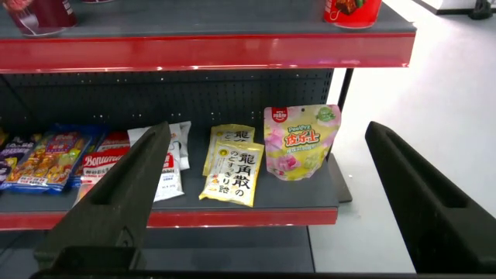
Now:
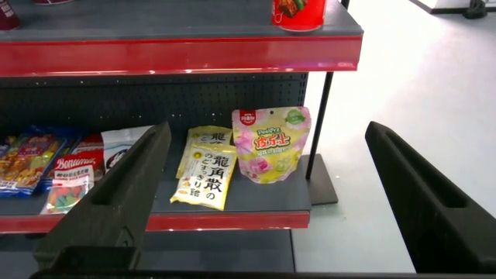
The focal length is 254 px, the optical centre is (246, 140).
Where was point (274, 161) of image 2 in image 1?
[303, 158]
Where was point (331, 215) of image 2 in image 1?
[345, 214]
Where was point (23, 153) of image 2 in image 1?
[51, 150]
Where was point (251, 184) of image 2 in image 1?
[277, 181]
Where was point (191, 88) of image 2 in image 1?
[216, 87]
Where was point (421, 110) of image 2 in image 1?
[431, 110]
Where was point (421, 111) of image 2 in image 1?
[430, 111]
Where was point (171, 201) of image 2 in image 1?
[200, 197]
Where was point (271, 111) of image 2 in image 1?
[302, 108]
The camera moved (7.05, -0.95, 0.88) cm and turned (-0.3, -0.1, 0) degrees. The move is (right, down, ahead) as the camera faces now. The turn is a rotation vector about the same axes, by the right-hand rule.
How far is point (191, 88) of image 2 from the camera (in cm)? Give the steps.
Match in image 1: (216, 87)
Lens distortion: small
Without the rotation = (216, 87) rotated by (0.3, 0.1, 0) degrees = (216, 86)
Disparity in x = 216 − 191 = 25 px
Pixels from centre = 216 − 246 = -30 px
Depth = (focal length × move right − pixels from centre × move ahead) / disparity = (254 × 7.05 − (-30) × 0.88) / 25 = (1790.7 − (-26.4)) / 25 = 1817.1 / 25 = 72.7 cm
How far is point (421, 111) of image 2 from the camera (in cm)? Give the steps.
Match in image 1: (430, 111)
Lens distortion: small
Without the rotation = (430, 111) rotated by (0.3, 0.1, 0) degrees = (431, 110)
Disparity in x = 431 − 421 = 10 px
Pixels from centre = 431 − 246 = 185 px
Depth = (focal length × move right − pixels from centre × move ahead) / disparity = (254 × 7.05 − 185 × 0.88) / 10 = (1790.7 − 162.8) / 10 = 1627.9 / 10 = 162.8 cm
